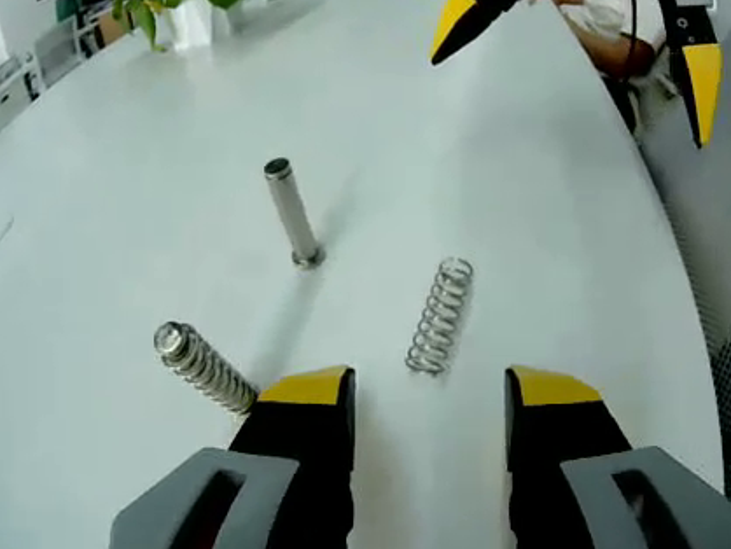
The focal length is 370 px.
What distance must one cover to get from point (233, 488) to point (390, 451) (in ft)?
0.24

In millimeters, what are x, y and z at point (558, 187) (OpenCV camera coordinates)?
(114, -49, 194)

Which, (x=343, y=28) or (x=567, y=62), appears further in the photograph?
(x=343, y=28)

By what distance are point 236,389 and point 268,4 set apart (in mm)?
805

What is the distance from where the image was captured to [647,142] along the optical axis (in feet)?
0.68

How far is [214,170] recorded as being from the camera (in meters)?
0.24

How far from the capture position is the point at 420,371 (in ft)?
0.47

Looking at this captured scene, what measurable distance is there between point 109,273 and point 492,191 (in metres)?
0.24

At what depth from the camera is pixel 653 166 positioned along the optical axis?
7.66 inches

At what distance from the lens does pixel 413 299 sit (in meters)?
0.16

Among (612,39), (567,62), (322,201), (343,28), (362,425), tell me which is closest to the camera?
(362,425)

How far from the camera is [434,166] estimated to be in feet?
0.71

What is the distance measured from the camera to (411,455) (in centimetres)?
12.4

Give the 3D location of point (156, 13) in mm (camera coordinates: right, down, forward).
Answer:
(-359, -386, 413)

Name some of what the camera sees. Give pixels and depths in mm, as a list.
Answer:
- bare pin [292,212]: 155 mm
- loose spring [439,315]: 157 mm

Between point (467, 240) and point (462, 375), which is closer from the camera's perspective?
point (462, 375)

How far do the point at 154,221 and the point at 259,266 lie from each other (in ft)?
0.32

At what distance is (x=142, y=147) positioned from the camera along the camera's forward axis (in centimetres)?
28.7
